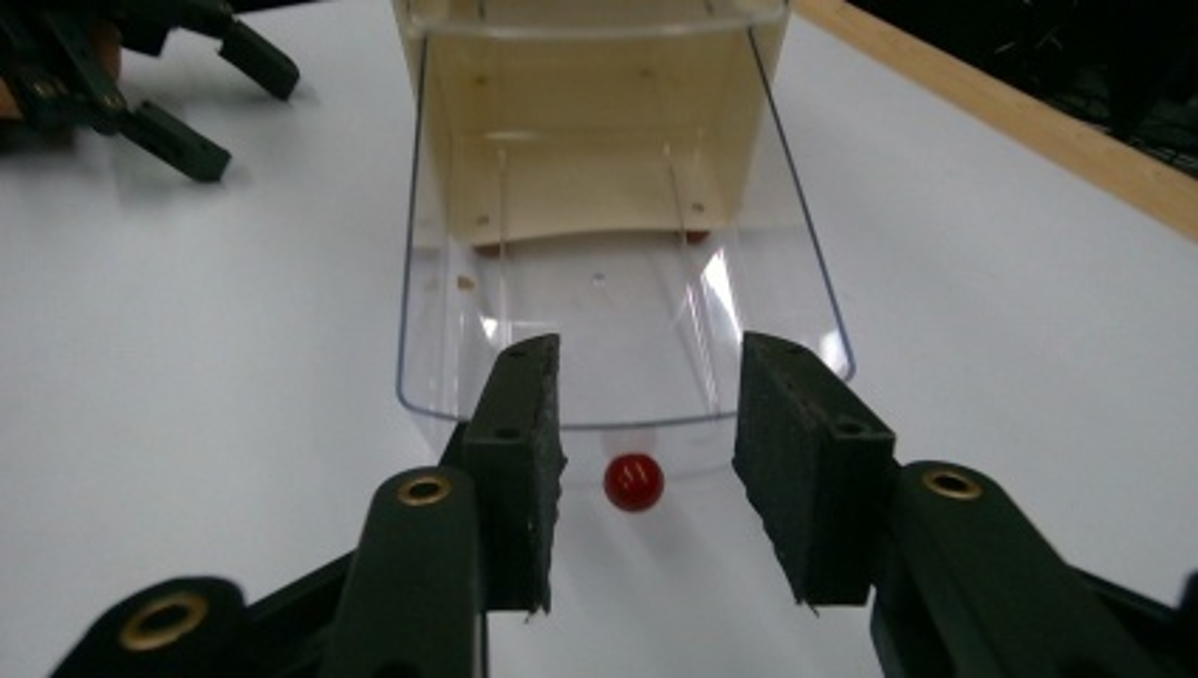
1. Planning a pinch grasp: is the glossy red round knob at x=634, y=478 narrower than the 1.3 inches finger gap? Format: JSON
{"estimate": true}
